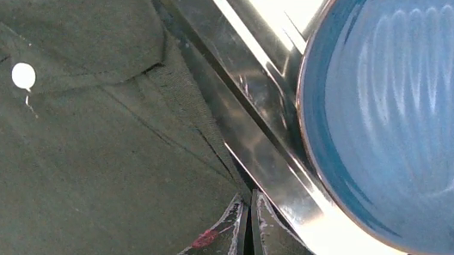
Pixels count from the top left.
How much jaw opening does the white button require in cm? 1.2
